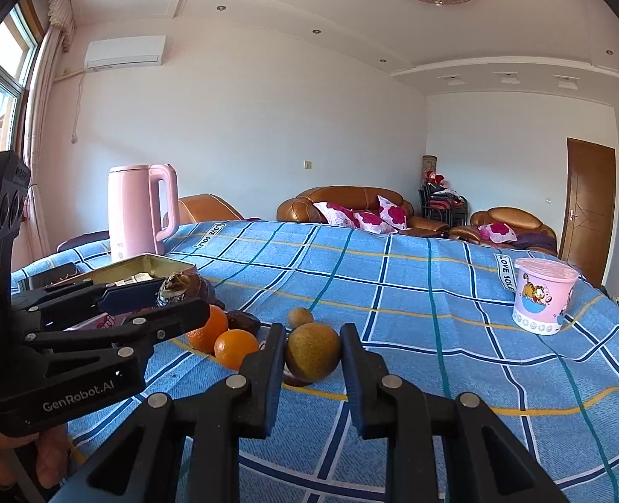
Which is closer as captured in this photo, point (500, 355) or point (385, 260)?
point (500, 355)

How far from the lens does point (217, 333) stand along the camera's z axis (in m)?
0.219

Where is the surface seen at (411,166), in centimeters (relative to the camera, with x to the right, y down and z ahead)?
(168.7, -143.1, 397.7)

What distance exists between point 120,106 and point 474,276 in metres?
2.736

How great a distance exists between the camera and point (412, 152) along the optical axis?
12.945ft

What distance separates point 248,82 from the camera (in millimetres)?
2293

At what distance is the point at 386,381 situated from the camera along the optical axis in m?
0.076

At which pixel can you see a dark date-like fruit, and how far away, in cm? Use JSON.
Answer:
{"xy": [243, 323], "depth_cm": 24.9}

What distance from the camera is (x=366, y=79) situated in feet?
10.233

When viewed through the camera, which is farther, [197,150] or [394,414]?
[197,150]

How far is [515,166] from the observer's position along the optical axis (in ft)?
9.522

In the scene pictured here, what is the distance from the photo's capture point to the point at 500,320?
27.5cm

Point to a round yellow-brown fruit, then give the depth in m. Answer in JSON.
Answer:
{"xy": [312, 352], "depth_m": 0.103}

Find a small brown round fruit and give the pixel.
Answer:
(300, 317)

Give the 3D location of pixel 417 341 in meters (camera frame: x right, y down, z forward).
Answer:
(0.113, 0.093, 0.246)

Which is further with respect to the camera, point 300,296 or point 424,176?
point 424,176

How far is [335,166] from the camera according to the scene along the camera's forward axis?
10.316 ft

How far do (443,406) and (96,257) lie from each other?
0.690 metres

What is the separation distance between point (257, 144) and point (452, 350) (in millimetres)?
2697

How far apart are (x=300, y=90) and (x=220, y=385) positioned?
10.531 ft
